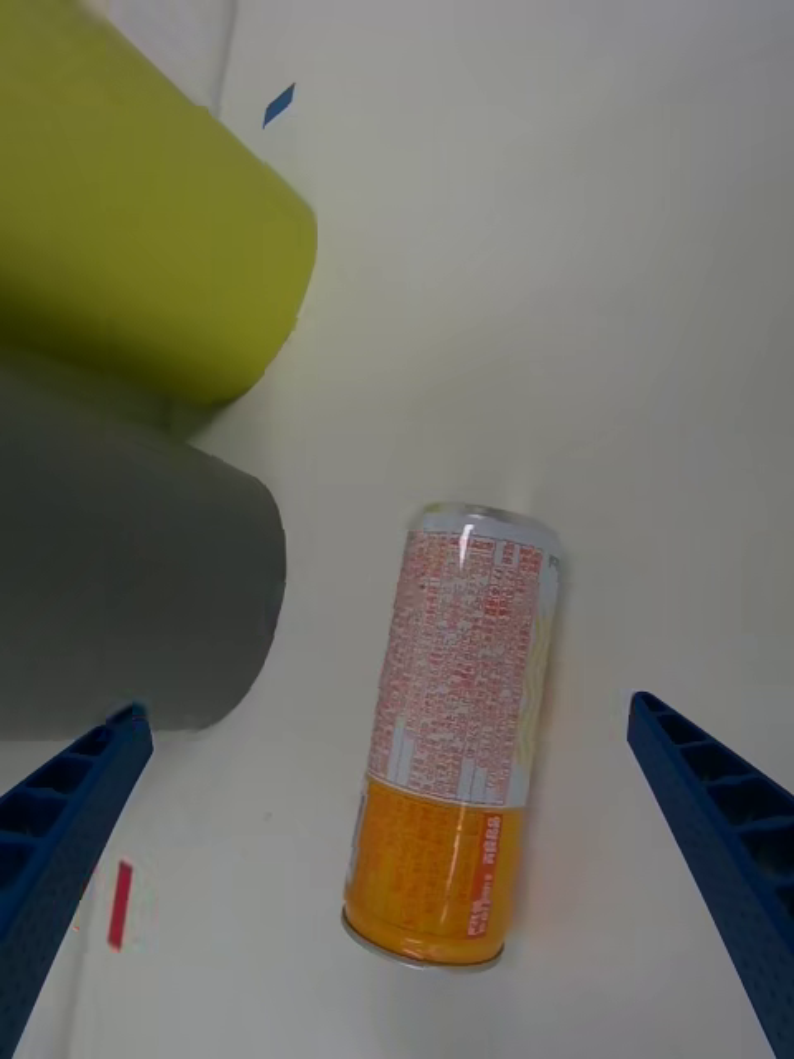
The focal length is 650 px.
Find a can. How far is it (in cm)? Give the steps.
Location: (452, 737)
Endpoints: (418, 961), (493, 509)
Apparent size = sqrt((493 - 418)^2 + (961 - 509)^2) = 458 px
Real size: about 13.0 cm
Depth = focal length * real size / apparent size = 650 * 13.0 / 458 = 18.4 cm
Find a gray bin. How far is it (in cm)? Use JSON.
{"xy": [116, 571], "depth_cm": 27.7}
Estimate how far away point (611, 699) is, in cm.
20.6
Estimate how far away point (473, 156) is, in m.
0.314
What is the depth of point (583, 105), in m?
0.271
